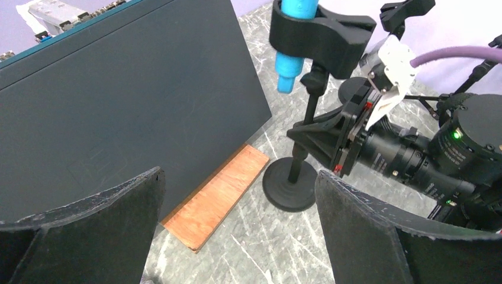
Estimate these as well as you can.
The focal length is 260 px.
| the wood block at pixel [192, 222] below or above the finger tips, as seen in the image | below |
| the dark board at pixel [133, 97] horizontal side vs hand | left |
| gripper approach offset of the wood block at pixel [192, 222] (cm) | 9.2 |
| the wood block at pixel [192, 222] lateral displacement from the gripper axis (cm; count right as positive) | -9.5 |
